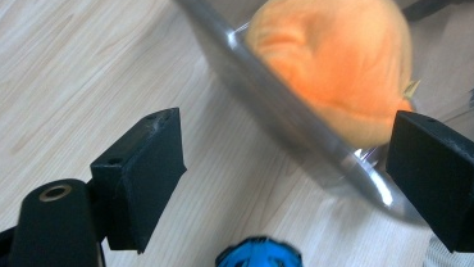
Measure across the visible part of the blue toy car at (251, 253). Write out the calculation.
True size ≈ 6.1 cm
Edge pixels: (220, 253), (300, 253)
Size in the image = 300 - 220 = 80 px
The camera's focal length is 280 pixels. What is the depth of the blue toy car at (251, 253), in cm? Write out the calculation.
Depth = focal length * true size / size in the image = 280 * 6.1 / 80 = 21.4 cm
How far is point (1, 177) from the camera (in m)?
0.241
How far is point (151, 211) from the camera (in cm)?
8.0
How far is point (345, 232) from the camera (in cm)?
22.7
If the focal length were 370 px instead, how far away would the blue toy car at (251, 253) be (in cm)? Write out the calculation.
Depth = focal length * true size / size in the image = 370 * 6.1 / 80 = 28.2 cm
